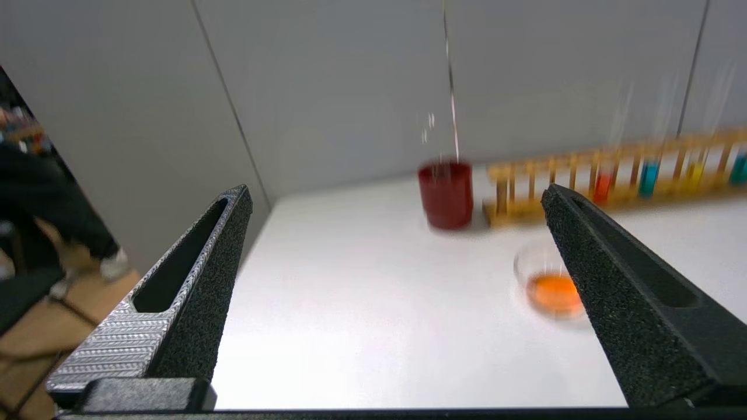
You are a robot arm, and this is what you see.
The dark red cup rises 9 cm from the work surface.
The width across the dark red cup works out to 7 cm.
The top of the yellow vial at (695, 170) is 4 cm above the work surface.
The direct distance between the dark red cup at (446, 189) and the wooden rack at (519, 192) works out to 16 cm.
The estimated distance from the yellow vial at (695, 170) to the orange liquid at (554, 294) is 29 cm.
